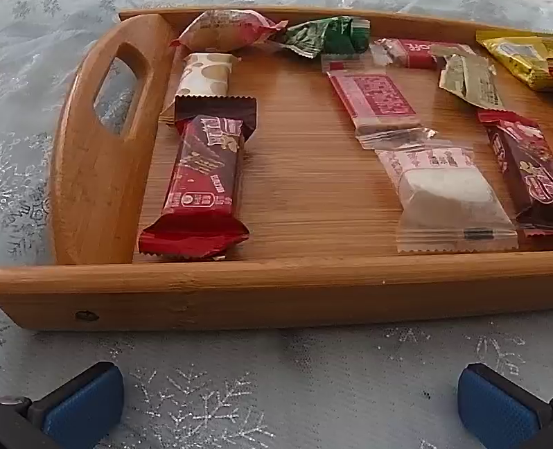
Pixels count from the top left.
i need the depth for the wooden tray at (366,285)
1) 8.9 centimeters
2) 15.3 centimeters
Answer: 2)
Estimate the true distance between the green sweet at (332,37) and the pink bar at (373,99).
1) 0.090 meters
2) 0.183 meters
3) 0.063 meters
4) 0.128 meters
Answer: 3)
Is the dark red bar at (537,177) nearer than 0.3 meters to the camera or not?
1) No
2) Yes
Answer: 2)
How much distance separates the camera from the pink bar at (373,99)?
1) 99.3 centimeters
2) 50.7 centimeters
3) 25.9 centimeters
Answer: 3)
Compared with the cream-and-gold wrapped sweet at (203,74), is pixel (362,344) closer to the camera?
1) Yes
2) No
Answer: 1)
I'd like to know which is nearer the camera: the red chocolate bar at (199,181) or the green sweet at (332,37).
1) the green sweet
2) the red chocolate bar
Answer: 2)
